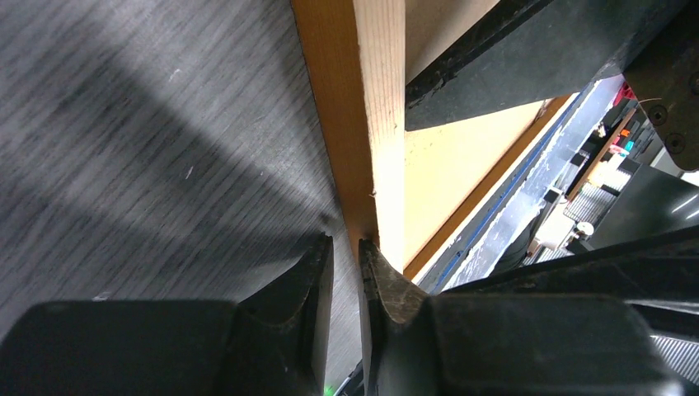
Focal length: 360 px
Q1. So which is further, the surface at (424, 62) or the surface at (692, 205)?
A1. The surface at (692, 205) is the more distant one.

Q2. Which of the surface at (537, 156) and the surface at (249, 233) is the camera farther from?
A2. The surface at (537, 156) is farther.

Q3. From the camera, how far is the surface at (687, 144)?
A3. 9.9 centimeters, roughly.

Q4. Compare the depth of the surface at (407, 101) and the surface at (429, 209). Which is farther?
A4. The surface at (429, 209) is deeper.

